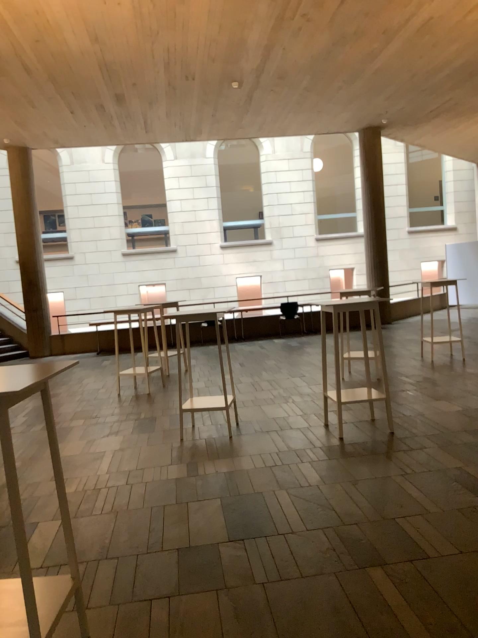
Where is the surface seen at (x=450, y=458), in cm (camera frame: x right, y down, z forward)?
(154, 103, 388)

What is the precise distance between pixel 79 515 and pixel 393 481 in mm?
2087

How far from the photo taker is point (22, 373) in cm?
193

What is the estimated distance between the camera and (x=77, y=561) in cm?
286

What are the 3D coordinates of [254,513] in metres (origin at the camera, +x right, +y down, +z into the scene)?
(0.09, 1.21, 3.29)

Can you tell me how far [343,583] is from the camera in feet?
8.17

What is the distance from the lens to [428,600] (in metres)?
2.32

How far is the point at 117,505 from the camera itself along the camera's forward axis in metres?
3.57

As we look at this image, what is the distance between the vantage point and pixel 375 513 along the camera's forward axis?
10.3 ft

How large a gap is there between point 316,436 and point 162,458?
4.41 ft

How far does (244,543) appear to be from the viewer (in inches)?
115

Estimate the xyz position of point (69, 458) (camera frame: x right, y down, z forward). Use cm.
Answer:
(-146, 122, 458)

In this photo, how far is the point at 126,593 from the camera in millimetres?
2549

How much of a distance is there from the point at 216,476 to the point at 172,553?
1.09m

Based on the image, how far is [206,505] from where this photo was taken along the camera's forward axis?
3.45m
